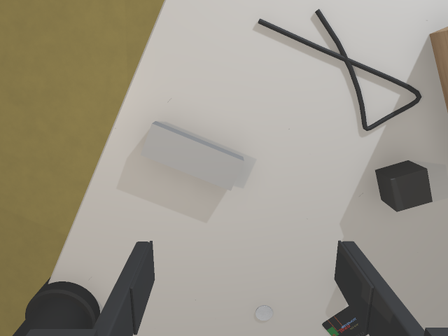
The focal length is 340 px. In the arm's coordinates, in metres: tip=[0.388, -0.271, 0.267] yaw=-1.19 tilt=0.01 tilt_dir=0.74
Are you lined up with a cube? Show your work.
Cube: pixel (404, 186)
Where the gripper would land: (230, 139)
Gap right in the image ≈ 0.188 m
Gap up in the image ≈ -0.044 m
Image right, in the arm's axes = (cos(yaw), sin(yaw)) = (cos(-1.19), sin(-1.19)) = (0.372, -0.928)
Image up, in the arm's axes = (-sin(yaw), cos(yaw)) = (0.928, 0.372)
Move = gap right · image right + gap up · image up = 0.188 · (0.372, -0.928) + (-0.044) · (0.928, 0.372) = (0.029, -0.191) m
Goal = tip + move = (0.388, -0.271) + (0.029, -0.191) = (0.417, -0.462) m
Distance to move = √(0.029² + (-0.191)²) = 0.193 m
Lined up (within 0.02 m)? 0.193 ≥ 0.02, so no
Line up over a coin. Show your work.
Coin: pixel (264, 313)
Where the gripper would land: (230, 139)
Gap right in the image ≈ 0.048 m
Gap up in the image ≈ -0.236 m
Image right, in the arm's axes = (cos(yaw), sin(yaw)) = (cos(-1.19), sin(-1.19)) = (0.372, -0.928)
Image up, in the arm's axes = (-sin(yaw), cos(yaw)) = (0.928, 0.372)
Move = gap right · image right + gap up · image up = 0.048 · (0.372, -0.928) + (-0.236) · (0.928, 0.372) = (-0.201, -0.132) m
Goal = tip + move = (0.388, -0.271) + (-0.201, -0.132) = (0.187, -0.403) m
Distance to move = √((-0.201)² + (-0.132)²) = 0.240 m
Already lined up (within 0.02 m)? 0.240 ≥ 0.02, so no
